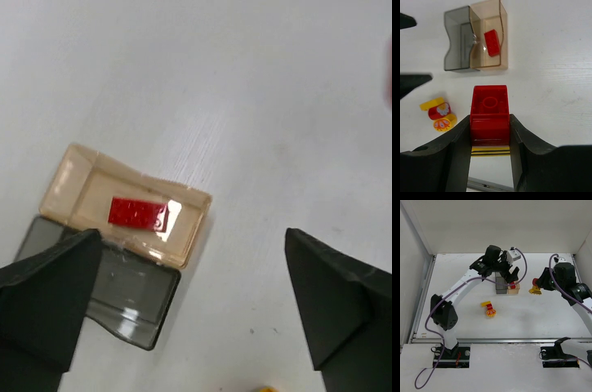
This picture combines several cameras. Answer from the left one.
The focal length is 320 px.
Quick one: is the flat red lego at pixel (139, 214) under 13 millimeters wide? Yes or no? no
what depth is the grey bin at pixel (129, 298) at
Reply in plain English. The grey bin at pixel (129, 298) sits about 366 millimeters away.
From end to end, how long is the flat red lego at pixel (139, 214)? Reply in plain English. Roughly 66 millimeters.
